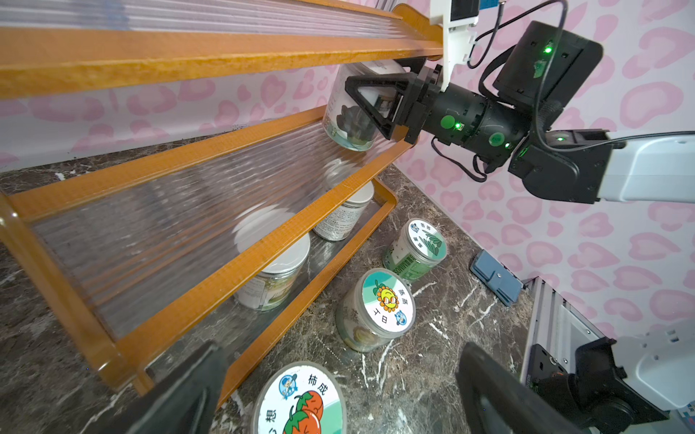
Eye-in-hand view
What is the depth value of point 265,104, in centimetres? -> The camera is 58 centimetres from point 265,104.
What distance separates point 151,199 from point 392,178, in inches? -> Approximately 21 inches.
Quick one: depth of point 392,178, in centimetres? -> Somewhere near 65 centimetres.
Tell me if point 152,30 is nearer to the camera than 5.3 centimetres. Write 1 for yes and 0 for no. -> 0
